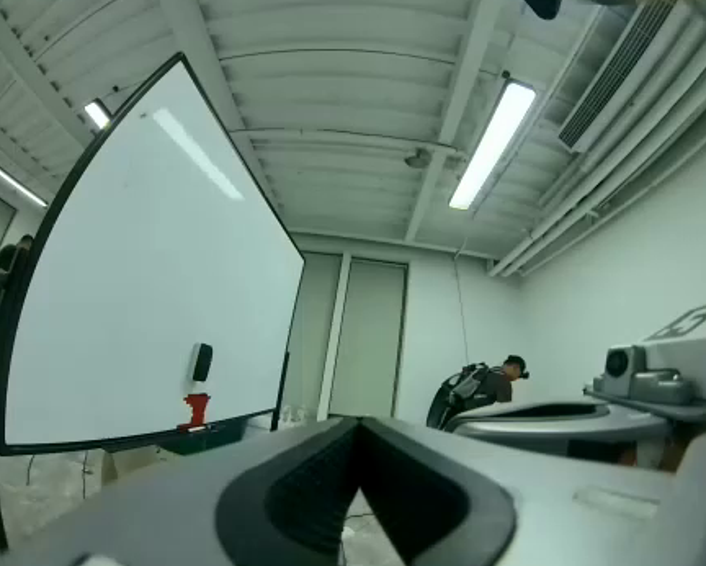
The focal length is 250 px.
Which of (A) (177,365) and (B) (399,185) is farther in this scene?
(B) (399,185)

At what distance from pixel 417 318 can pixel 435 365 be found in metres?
0.49

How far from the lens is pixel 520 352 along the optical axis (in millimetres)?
2124

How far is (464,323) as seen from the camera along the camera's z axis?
2.29 meters

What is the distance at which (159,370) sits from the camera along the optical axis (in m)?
0.43

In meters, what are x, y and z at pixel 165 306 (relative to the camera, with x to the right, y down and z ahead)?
(-0.401, 0.045, 0.458)

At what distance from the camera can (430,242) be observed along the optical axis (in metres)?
2.55

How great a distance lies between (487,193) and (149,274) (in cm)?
226.0

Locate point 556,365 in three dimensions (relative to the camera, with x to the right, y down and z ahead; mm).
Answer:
(1801, 708, 1720)

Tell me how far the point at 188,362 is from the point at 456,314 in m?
2.31

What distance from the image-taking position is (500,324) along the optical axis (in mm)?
2260

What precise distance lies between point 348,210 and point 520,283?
2077 mm

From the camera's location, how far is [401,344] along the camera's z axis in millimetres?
2292

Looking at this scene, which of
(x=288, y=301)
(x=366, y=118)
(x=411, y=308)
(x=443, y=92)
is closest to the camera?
(x=288, y=301)

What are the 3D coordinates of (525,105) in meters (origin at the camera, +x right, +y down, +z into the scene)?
(0.876, -0.941, 0.973)

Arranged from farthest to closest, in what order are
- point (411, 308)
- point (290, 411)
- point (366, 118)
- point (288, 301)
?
point (411, 308), point (290, 411), point (366, 118), point (288, 301)

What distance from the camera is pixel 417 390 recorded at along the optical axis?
6.682ft

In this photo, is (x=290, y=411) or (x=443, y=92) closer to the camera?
(x=443, y=92)

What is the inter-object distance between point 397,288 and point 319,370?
1.18m

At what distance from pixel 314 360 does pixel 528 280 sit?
2427 mm

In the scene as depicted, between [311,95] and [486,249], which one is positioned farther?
[486,249]

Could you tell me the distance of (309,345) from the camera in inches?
92.01

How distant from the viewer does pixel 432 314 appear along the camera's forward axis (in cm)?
233.6
